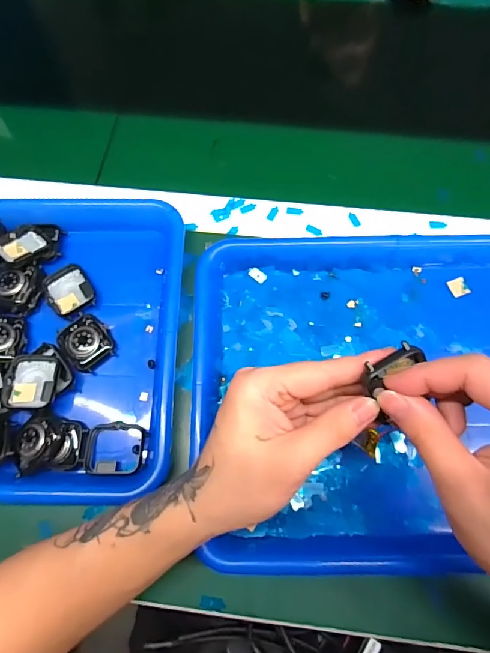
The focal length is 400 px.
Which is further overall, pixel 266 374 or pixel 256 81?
pixel 256 81

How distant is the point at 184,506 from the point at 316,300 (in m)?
0.200

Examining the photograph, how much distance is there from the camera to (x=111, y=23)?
0.768m

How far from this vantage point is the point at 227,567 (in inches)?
10.65

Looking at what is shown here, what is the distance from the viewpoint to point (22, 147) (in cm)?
84.2

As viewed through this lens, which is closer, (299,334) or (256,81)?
(299,334)

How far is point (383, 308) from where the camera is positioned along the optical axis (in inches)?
13.55

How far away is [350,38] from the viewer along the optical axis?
0.896 meters

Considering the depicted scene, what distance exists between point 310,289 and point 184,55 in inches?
29.97

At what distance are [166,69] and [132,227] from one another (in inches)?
27.03

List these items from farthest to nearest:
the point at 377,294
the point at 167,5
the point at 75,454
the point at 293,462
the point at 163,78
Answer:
the point at 163,78 → the point at 167,5 → the point at 377,294 → the point at 75,454 → the point at 293,462

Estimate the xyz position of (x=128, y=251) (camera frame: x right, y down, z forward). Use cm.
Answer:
(-10.5, -6.7, 36.2)

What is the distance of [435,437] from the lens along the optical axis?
0.642 feet

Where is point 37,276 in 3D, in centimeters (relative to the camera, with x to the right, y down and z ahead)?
(-17.8, -4.2, 34.5)

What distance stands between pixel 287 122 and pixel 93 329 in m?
0.860

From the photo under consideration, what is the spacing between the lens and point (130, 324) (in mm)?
345

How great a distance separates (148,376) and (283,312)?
0.124 metres

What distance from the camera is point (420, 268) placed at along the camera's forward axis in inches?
14.01

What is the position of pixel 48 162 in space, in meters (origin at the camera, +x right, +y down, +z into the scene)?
(-0.427, -0.357, 0.874)

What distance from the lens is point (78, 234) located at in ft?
1.208

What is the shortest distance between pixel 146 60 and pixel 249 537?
922 millimetres

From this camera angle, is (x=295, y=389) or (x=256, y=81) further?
(x=256, y=81)

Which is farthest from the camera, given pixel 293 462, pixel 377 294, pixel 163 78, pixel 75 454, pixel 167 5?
pixel 163 78
